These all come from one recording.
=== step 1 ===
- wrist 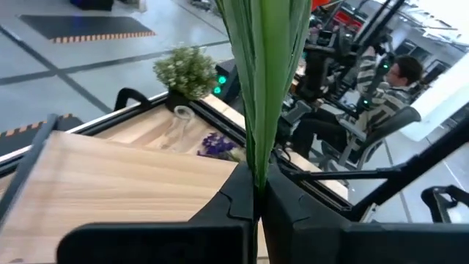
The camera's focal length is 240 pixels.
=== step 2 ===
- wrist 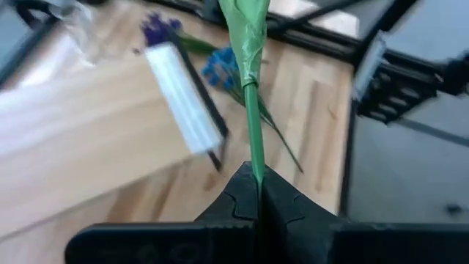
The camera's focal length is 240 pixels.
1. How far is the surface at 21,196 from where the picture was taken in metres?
0.28 meters
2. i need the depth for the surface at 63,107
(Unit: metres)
0.33 meters
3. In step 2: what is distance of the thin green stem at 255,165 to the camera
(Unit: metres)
0.09 meters
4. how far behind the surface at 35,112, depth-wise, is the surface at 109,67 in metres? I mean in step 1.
0.76 meters
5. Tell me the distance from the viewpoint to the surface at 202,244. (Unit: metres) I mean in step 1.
0.04 meters
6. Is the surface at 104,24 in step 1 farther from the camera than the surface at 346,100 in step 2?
yep
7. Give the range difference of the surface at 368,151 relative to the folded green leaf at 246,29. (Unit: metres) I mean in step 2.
1.36 meters
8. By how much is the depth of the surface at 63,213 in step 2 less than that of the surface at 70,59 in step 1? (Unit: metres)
1.85 meters
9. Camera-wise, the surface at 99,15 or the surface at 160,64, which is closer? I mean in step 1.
the surface at 160,64
